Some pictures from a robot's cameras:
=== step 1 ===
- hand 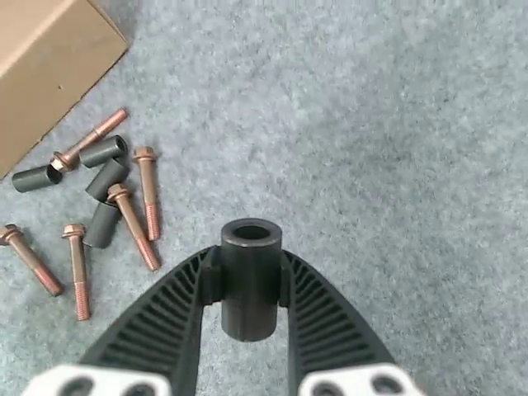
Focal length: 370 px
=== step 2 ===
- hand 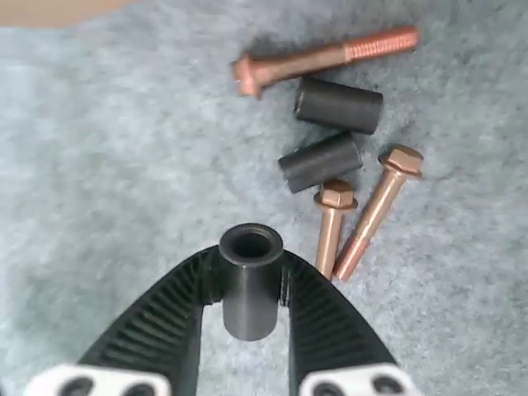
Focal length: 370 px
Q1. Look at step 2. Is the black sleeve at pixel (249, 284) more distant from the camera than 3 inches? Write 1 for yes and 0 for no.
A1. 1

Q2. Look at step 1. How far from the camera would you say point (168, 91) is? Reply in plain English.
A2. Approximately 13 inches.

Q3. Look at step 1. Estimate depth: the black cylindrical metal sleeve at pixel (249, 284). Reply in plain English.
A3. The black cylindrical metal sleeve at pixel (249, 284) sits about 5 inches away.

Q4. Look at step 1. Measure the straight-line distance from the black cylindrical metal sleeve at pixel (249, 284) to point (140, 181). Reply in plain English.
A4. approx 8 inches

